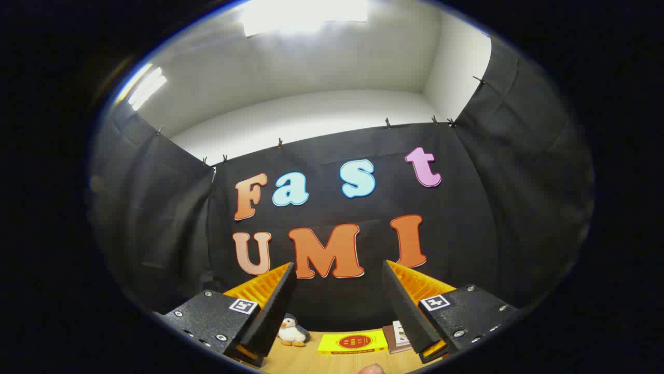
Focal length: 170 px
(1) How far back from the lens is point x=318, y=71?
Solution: ~158.9 cm.
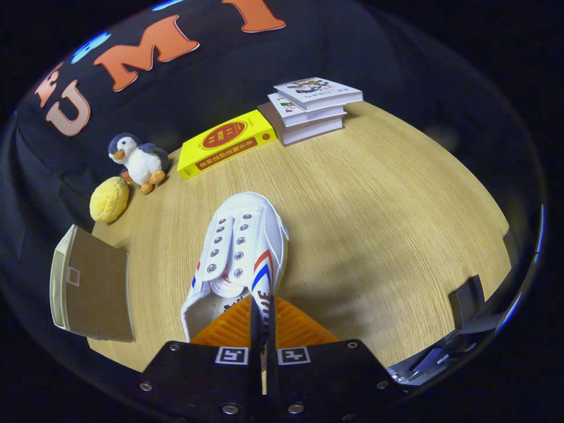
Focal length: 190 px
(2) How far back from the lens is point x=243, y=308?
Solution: ~11.6 cm.
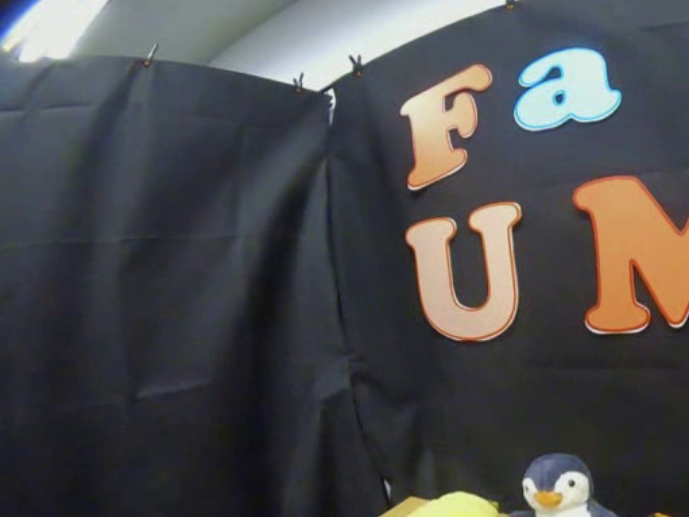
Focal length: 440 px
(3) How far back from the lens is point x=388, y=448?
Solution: ~103.1 cm.
